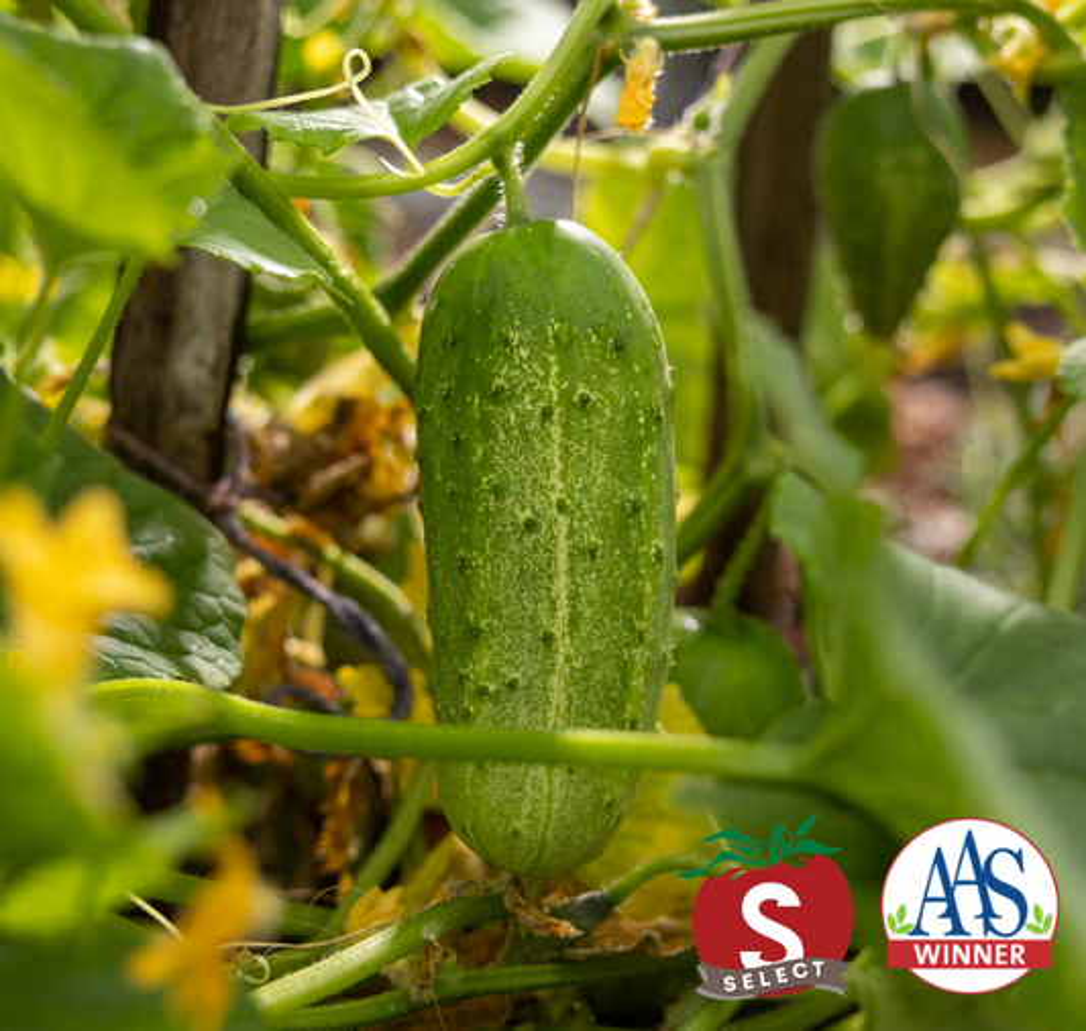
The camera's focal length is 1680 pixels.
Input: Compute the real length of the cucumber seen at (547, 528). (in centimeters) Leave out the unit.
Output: 11.7
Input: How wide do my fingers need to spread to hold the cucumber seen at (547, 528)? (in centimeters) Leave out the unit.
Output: 4.4
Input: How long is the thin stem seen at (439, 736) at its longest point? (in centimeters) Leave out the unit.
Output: 10.6
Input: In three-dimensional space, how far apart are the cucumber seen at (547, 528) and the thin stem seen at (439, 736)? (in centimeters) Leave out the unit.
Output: 6.3
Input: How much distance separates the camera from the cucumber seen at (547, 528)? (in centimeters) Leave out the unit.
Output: 30.3
